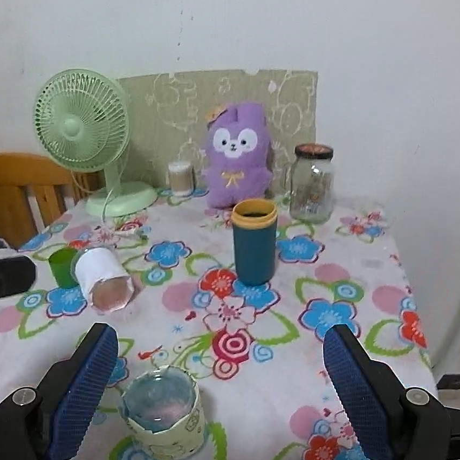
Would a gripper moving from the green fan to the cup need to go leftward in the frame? no
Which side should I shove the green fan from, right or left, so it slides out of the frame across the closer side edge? right
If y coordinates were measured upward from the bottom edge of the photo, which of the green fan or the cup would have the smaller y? the cup
